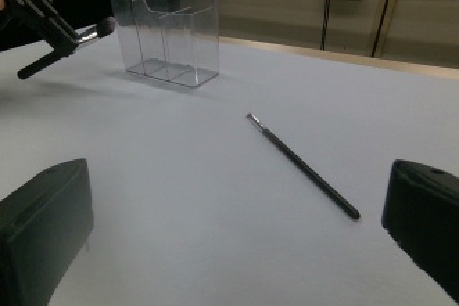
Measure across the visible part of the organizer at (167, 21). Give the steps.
Real size ≈ 13.0 cm
Opposite edges: (119, 37), (218, 37)
Size in the image = 218 - 119 = 99 px
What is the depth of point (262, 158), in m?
0.248
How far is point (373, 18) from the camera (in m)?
1.291
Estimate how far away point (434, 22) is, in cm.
120.4
